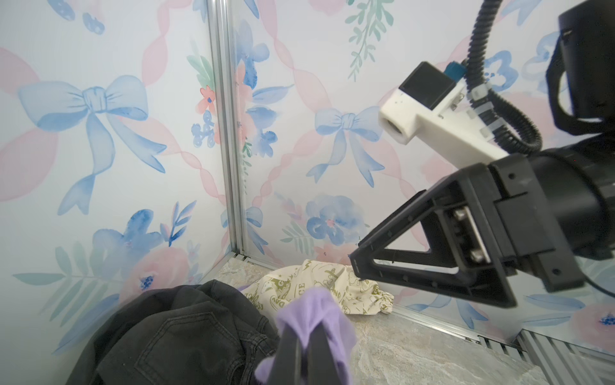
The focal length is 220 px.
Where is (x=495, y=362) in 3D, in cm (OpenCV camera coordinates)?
(37.3, 29.6, 41.4)

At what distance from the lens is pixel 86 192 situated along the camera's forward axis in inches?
11.96

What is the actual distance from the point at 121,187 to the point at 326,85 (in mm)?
399

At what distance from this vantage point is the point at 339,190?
1.662 feet

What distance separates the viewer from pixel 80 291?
0.318 m

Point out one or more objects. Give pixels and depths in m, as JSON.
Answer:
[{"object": "cloth", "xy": [319, 306], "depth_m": 0.090}]

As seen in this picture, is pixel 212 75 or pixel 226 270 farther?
pixel 226 270

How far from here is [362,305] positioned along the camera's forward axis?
47.3 cm

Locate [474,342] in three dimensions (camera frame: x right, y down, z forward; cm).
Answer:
(37.6, 29.4, 46.7)

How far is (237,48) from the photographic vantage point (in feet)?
1.516

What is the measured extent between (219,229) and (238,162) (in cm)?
18.4

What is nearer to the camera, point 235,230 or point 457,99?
point 457,99

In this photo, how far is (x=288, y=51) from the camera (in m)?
0.429

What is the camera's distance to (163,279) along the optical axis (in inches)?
17.80

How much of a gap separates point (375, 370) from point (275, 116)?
514 mm

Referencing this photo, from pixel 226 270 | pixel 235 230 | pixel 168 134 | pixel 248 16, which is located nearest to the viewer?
pixel 168 134

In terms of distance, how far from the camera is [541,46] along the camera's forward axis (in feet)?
0.994

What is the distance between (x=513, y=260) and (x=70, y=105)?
1.513 ft
